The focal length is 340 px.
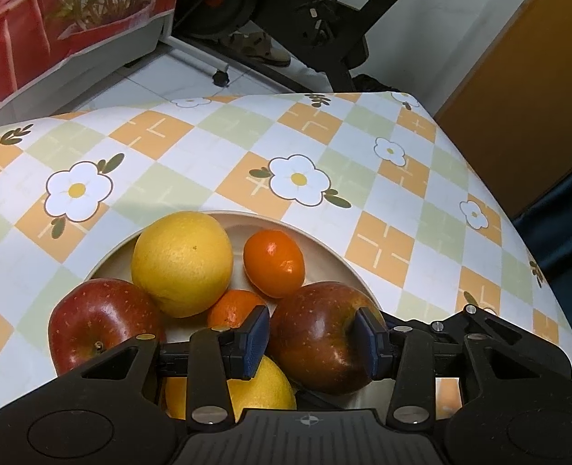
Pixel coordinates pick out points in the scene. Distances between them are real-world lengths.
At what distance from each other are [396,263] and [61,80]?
92.2 cm

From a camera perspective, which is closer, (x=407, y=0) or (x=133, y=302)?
(x=133, y=302)

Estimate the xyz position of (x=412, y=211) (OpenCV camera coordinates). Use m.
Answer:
(0.118, -0.020, 0.306)

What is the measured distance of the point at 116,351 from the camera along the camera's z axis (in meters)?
0.08

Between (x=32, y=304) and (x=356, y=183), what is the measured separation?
0.28m

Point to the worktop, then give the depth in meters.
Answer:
(363,181), 0.308 meters

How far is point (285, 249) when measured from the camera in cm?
20.1

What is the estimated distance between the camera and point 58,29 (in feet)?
1.87

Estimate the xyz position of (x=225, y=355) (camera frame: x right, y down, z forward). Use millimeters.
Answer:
(-19, 37, 99)

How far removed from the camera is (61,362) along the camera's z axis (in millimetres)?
118

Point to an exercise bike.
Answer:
[340,16]

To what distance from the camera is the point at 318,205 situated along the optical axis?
276 mm

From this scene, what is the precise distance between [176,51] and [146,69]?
0.16 meters

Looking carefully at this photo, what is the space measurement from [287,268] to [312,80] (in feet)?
3.90

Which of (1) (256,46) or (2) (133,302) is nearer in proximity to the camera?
(2) (133,302)

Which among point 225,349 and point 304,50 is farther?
point 304,50

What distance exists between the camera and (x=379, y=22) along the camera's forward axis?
1022 millimetres

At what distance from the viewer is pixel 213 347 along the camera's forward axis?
9.3cm

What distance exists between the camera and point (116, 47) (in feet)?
2.69
